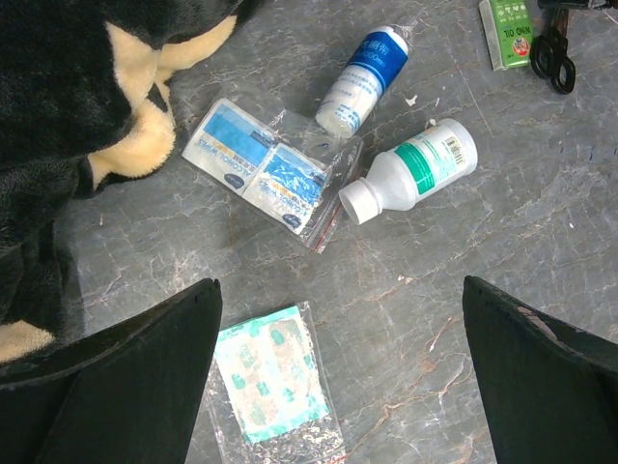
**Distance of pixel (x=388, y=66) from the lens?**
approx. 28.4 centimeters

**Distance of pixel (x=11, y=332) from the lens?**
approx. 24.6 centimeters

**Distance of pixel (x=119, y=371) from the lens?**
approx. 8.5 centimeters

